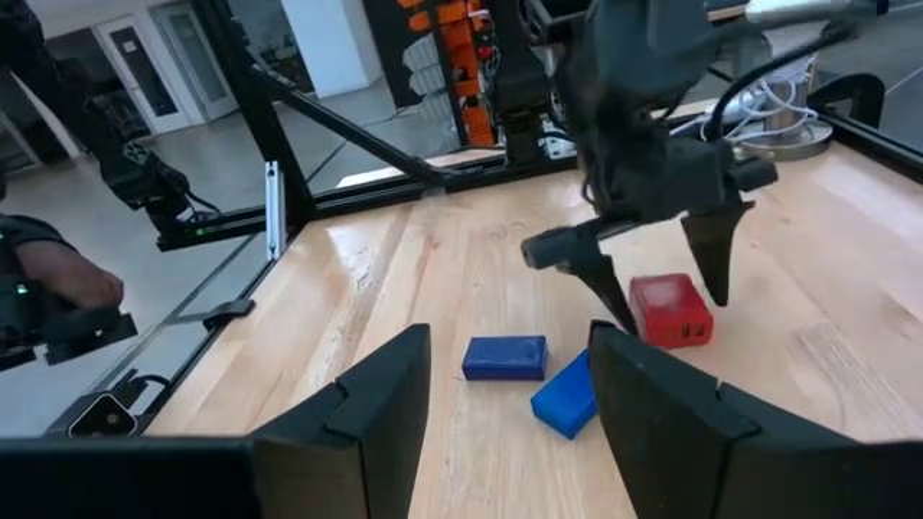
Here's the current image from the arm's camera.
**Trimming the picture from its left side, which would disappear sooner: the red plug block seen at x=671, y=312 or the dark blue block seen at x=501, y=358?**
the dark blue block

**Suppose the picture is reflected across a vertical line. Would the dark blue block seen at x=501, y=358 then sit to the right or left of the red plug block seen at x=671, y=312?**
right

